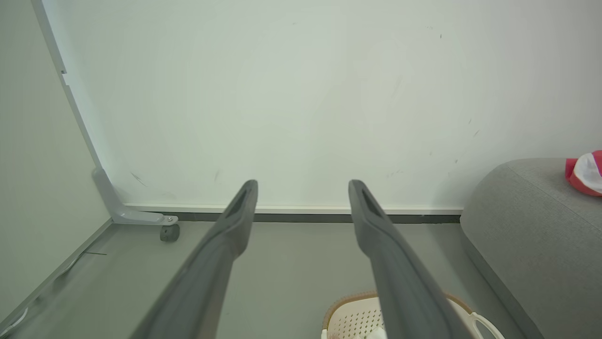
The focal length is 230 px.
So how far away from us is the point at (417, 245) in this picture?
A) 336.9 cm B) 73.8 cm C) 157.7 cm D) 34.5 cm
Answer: B) 73.8 cm
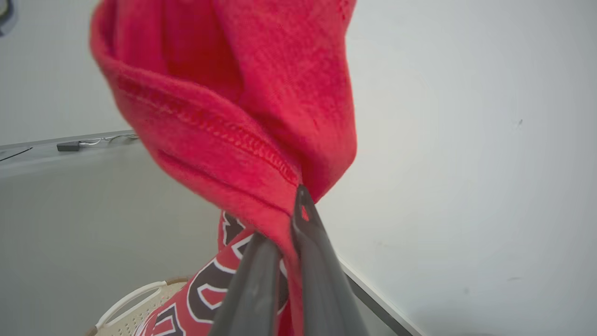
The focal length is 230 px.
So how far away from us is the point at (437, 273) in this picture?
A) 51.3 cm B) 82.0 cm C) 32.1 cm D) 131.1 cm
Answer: A) 51.3 cm
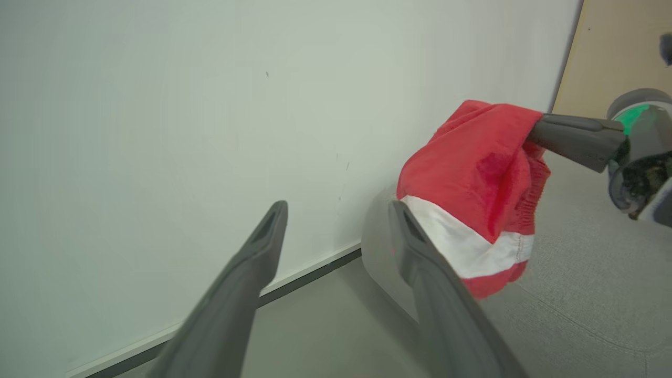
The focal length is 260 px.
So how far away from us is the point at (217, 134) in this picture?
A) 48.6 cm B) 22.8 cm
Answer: A) 48.6 cm
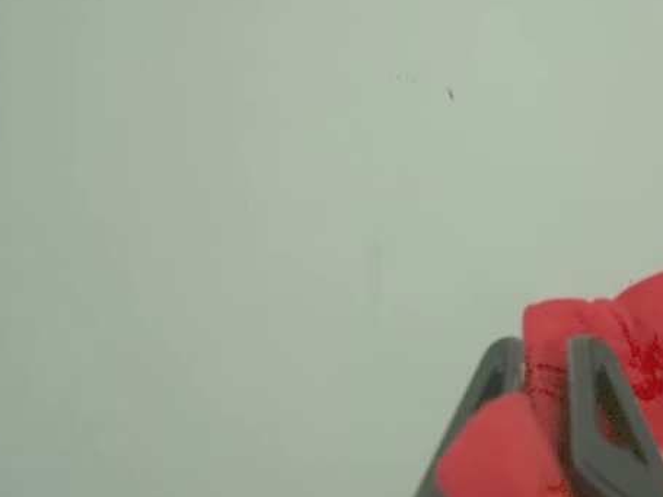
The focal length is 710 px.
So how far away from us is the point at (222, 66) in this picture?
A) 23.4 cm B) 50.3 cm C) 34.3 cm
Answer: B) 50.3 cm
